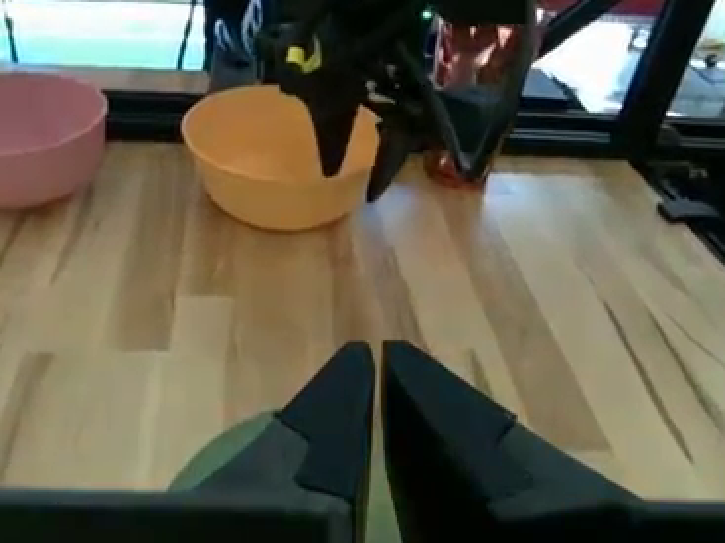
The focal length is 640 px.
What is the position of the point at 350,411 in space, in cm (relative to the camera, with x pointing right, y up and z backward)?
(-0.2, -1.7, -7.6)

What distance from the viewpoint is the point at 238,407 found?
14.71 inches

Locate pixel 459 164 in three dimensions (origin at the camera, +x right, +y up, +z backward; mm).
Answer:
(56, 63, -382)

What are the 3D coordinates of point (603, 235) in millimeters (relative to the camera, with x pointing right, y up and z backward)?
(208, 31, -571)

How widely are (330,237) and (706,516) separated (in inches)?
19.11

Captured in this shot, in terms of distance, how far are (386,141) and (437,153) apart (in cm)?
20.3

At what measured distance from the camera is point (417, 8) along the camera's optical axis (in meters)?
0.375

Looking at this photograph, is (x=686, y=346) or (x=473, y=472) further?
(x=686, y=346)

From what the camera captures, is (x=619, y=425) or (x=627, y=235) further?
(x=627, y=235)

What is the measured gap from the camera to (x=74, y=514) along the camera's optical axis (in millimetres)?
34

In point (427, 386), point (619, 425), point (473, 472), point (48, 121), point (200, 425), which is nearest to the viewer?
point (473, 472)

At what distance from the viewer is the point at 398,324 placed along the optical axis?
0.448m

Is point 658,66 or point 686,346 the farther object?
point 658,66

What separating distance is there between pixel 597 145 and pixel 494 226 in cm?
20.1

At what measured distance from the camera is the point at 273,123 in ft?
1.891

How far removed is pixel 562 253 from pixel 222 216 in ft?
0.928

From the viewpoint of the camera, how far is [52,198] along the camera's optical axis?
483 mm

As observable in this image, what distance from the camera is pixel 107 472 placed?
1.077 ft

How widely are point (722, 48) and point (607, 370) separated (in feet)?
10.115

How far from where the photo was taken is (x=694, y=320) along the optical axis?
0.493 metres

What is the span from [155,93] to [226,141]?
5.54 inches

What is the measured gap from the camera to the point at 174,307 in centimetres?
43.2

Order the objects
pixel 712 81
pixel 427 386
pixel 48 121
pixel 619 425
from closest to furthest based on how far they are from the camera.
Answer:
pixel 427 386 < pixel 619 425 < pixel 48 121 < pixel 712 81
